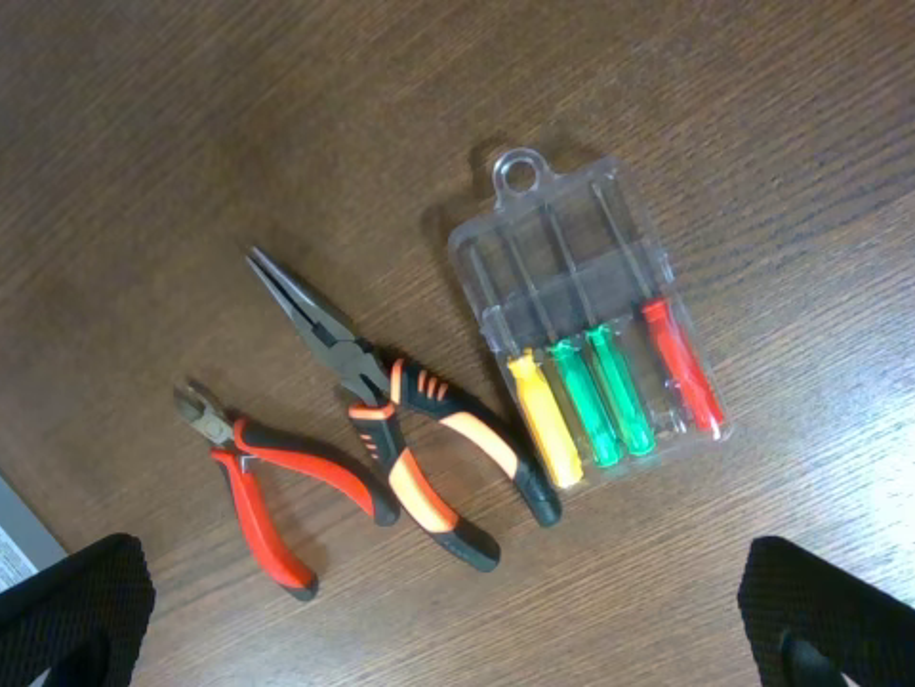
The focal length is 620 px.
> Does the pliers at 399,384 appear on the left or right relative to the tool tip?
Left
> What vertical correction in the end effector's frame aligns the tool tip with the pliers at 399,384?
Down by 1.9 in
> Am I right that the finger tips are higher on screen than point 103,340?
No
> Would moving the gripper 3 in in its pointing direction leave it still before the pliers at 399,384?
Yes
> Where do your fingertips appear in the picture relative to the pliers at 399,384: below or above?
Below
